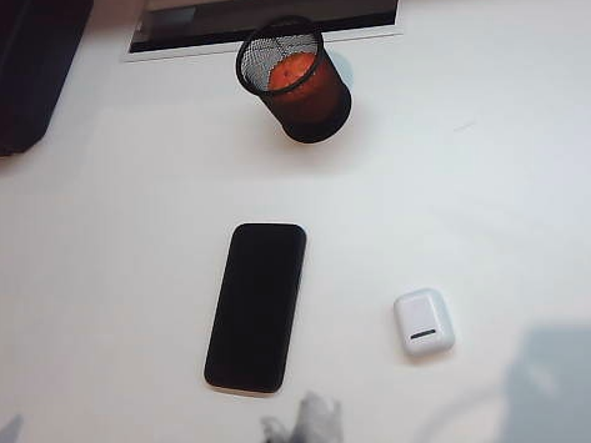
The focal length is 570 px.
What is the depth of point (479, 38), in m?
0.59
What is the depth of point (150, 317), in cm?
60.1
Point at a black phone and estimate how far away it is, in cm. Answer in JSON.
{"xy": [256, 306], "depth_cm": 55.0}
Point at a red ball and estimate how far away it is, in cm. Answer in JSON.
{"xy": [294, 77], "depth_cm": 55.7}
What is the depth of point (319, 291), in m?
0.54
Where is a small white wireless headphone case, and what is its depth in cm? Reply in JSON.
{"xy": [424, 320], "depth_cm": 47.8}
